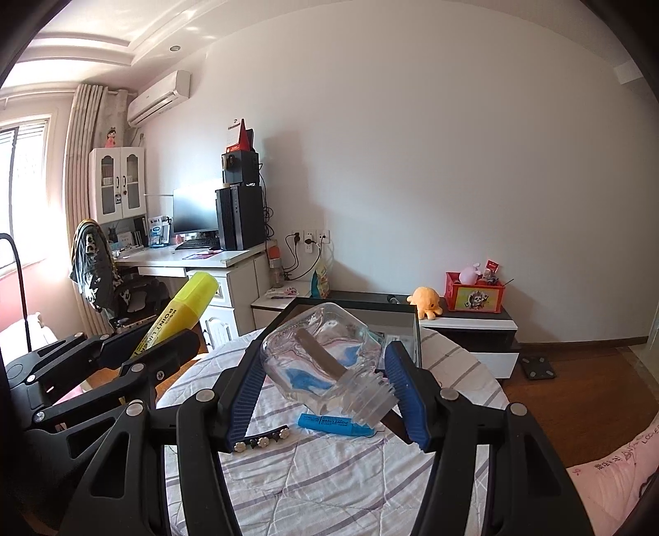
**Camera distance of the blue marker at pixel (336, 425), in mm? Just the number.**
296

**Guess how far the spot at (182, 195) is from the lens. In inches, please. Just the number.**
63.8

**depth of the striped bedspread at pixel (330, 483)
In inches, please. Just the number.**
8.7

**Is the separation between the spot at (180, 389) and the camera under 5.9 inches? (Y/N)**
N

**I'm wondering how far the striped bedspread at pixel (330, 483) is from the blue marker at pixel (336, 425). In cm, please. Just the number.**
8.5

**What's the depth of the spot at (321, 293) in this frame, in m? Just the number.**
1.517

